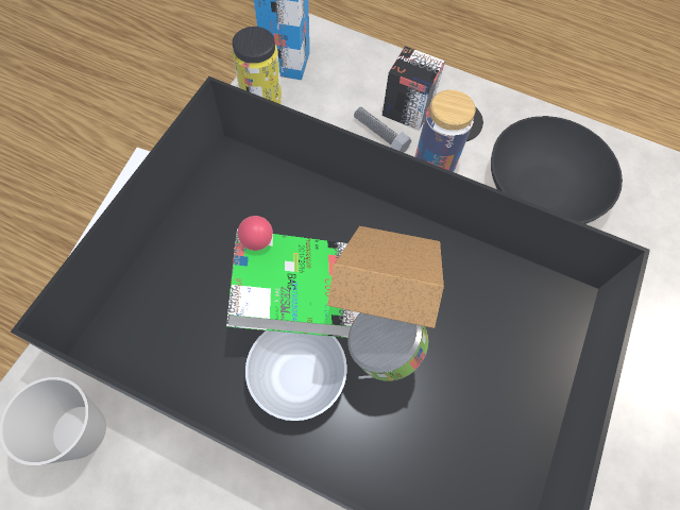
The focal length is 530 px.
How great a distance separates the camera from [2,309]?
1650 millimetres

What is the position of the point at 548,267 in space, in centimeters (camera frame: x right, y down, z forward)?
(29.0, 1.7, 74.1)

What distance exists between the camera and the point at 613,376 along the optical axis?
564 millimetres

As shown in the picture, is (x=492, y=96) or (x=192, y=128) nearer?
(x=192, y=128)

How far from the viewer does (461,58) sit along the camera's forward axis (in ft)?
7.118

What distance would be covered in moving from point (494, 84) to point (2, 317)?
1570 millimetres

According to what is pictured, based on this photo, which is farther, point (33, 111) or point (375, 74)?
point (33, 111)

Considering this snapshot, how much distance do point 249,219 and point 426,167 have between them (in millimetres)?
231

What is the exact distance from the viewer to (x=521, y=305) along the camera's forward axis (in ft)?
2.356

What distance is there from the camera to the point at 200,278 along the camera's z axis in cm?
72.1

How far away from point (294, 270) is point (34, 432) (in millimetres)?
343

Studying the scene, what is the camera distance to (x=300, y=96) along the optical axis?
0.869 metres

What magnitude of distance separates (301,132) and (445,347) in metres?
0.347

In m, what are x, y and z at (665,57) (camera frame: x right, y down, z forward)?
(1.347, -0.815, 2.207)

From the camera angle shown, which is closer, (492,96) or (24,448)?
(24,448)

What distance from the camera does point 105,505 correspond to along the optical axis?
601mm

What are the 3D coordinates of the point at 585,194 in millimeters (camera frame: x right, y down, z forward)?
(364, -89, 788)

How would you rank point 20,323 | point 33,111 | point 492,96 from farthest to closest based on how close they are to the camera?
1. point 33,111
2. point 492,96
3. point 20,323

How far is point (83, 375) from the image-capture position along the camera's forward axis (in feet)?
2.174

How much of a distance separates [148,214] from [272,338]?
239 millimetres

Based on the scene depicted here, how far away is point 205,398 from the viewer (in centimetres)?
65.2

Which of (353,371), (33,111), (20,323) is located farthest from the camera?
(33,111)

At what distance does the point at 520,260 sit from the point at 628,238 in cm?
17.0
